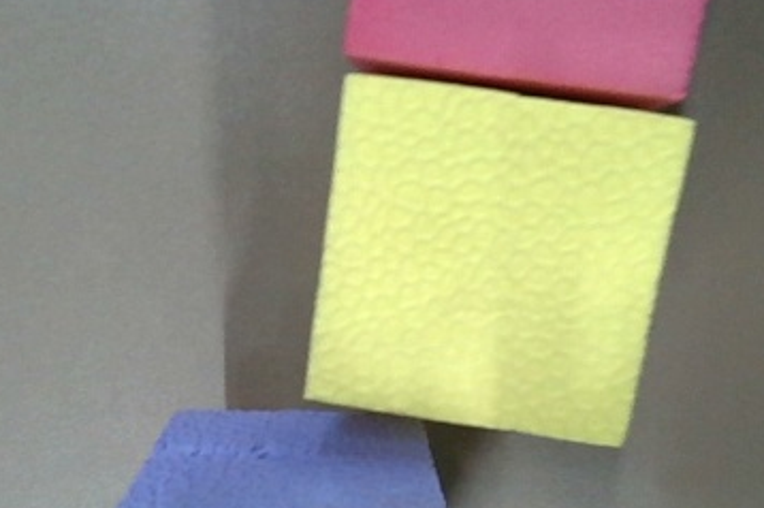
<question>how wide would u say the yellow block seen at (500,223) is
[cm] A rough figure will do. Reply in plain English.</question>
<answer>Edge to edge, the yellow block seen at (500,223) spans 6 centimetres.</answer>
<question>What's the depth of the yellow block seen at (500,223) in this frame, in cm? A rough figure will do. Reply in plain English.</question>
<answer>The z-distance from the camera to the yellow block seen at (500,223) is 14 centimetres.</answer>
